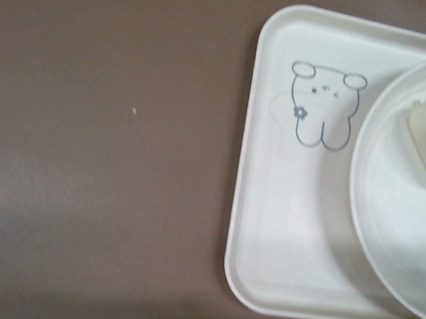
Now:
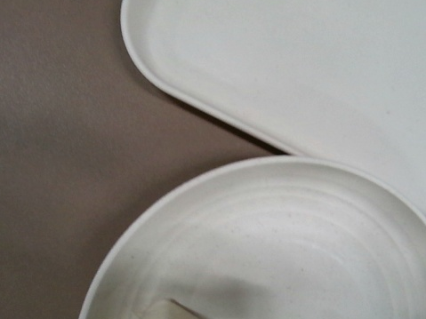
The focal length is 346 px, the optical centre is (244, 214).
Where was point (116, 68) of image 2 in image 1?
[225, 307]
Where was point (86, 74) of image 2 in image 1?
[207, 318]
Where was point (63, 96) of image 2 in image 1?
out of view
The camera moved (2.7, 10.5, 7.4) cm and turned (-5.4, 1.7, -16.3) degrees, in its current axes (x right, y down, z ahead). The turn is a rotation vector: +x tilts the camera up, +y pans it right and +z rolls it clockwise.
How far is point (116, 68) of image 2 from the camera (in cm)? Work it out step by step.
Match in image 1: (225, 307)
Lens distortion: small
Without the rotation = (225, 307) rotated by (5.4, -1.7, 16.3) degrees = (195, 263)
Parallax in y = 263 - 68 = 195 px
Pixels from centre = 263 - 214 = 49 px
Depth = (focal length * move down - pixels from centre * move ahead) / parallax = (346 * 10.5 - 49 * 7.4) / 195 = (3633 - 362.6) / 195 = 3270.4 / 195 = 16.8 cm
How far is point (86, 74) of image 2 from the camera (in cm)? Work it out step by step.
Match in image 1: (207, 318)
Lens distortion: small
Without the rotation = (207, 318) rotated by (5.4, -1.7, 16.3) degrees = (175, 269)
Parallax in y = 269 - 74 = 195 px
Pixels from centre = 269 - 214 = 55 px
Depth = (focal length * move down - pixels from centre * move ahead) / parallax = (346 * 10.5 - 55 * 7.4) / 195 = (3633 - 407) / 195 = 3226 / 195 = 16.5 cm
